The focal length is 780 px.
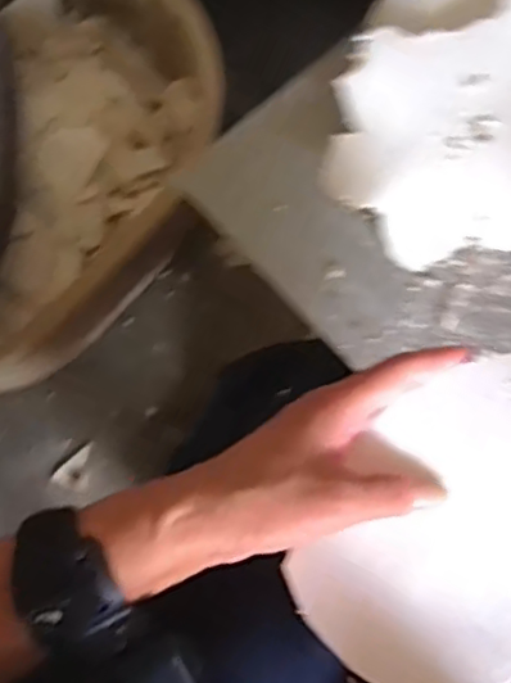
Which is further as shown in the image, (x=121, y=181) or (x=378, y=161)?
(x=121, y=181)

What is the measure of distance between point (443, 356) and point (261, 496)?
11.8 centimetres

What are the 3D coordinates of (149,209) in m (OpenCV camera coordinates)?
(-0.109, -0.137, 0.810)

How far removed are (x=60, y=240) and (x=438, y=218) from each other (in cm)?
44.3

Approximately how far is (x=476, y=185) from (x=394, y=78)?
8.8 cm

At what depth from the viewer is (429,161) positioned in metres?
0.493

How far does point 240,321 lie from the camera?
1.065 m

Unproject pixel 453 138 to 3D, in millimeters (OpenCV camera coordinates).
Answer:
(129, -132, 491)

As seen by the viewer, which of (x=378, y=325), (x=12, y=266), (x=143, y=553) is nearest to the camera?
(x=143, y=553)

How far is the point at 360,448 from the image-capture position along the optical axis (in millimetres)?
361

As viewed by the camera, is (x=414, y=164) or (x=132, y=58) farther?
(x=132, y=58)

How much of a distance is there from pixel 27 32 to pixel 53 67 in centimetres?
6.4

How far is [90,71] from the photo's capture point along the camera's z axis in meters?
0.932

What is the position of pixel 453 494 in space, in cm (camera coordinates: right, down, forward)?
(9.4, 7.2, 36.8)

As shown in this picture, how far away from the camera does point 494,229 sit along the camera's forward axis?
19.18 inches

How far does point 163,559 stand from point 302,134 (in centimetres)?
29.9

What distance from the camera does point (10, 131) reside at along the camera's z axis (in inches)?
30.55

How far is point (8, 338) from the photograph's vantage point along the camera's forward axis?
2.599 feet

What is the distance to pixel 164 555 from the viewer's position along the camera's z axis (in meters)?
0.333

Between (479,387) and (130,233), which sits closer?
(479,387)

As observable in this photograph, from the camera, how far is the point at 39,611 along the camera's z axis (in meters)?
0.309

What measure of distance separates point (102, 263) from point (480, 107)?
0.444 meters

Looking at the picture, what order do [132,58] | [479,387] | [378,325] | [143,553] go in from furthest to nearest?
[132,58] > [378,325] > [479,387] > [143,553]
